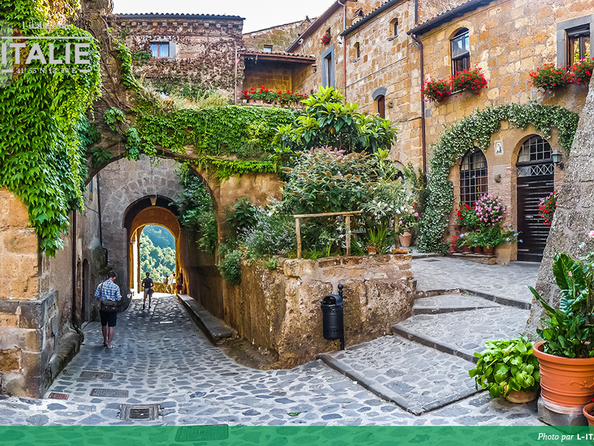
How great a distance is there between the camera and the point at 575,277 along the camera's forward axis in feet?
14.7

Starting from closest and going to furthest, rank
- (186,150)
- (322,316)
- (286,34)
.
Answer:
(322,316) < (186,150) < (286,34)

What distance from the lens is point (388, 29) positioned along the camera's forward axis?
678 inches

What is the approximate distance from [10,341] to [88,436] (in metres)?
1.98

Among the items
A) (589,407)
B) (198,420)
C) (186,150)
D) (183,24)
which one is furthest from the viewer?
(183,24)

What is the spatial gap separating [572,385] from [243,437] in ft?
10.1

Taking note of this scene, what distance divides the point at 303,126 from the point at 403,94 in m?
7.42

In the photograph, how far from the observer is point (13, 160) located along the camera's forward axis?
21.6ft

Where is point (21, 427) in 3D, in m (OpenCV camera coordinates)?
(-2.90, 2.16, 5.54)

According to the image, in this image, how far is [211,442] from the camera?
517 cm

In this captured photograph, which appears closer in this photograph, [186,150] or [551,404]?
[551,404]

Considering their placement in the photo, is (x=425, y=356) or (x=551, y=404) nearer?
(x=551, y=404)

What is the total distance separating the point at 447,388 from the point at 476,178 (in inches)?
378

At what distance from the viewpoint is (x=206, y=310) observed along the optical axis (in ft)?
50.1

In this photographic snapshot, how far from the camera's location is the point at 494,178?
13.5 m

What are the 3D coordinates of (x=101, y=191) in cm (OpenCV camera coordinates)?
(-643, -105, 1724)

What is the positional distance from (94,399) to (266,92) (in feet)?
38.8

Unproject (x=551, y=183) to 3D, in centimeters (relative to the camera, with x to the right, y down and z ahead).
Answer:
(606, -95, 1246)

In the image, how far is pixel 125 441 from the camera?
5.22 metres

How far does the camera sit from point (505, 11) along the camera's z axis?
1321cm

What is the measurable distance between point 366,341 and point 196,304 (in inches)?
409

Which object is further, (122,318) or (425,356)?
(122,318)

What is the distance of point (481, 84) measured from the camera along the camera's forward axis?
1358 centimetres
